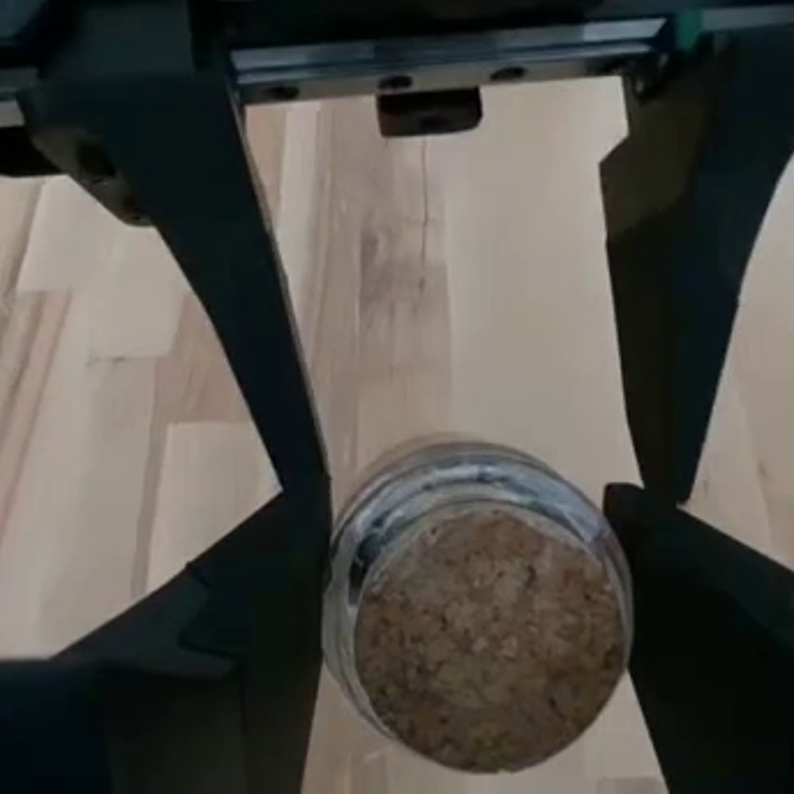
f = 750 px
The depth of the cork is 8.3 centimeters.
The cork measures 3.0 centimeters across.
